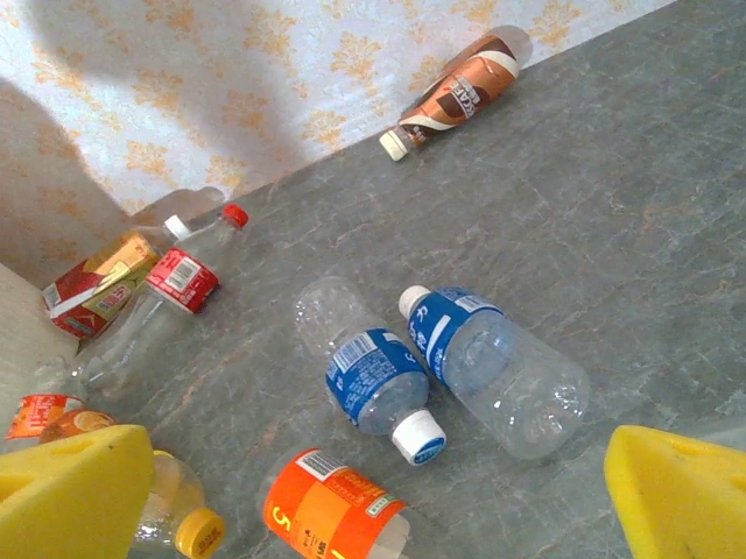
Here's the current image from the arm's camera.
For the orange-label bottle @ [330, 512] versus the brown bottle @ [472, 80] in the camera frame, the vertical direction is down.
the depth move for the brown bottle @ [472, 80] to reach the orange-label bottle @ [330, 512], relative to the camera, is closer
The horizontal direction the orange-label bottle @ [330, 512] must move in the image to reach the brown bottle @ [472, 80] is right.
